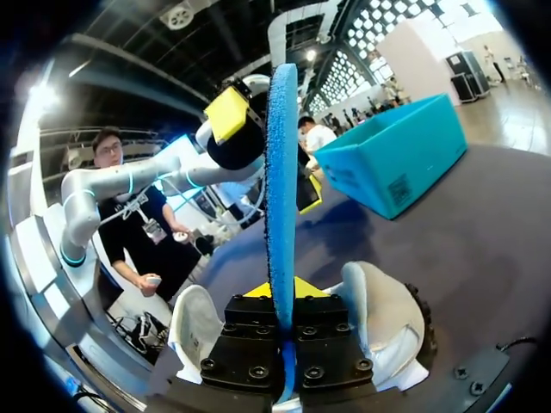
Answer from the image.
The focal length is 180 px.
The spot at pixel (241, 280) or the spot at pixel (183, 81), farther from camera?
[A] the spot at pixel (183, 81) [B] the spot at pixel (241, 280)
A
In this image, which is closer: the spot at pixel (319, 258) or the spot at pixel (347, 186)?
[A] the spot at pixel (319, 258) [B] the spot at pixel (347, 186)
A
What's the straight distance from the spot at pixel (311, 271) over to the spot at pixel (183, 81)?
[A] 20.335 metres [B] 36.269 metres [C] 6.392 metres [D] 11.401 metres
C
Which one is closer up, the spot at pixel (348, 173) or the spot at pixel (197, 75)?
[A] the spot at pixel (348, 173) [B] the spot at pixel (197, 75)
A
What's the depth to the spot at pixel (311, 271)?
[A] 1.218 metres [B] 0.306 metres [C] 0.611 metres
B
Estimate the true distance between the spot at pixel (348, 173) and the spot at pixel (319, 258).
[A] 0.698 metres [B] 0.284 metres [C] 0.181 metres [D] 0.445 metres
C
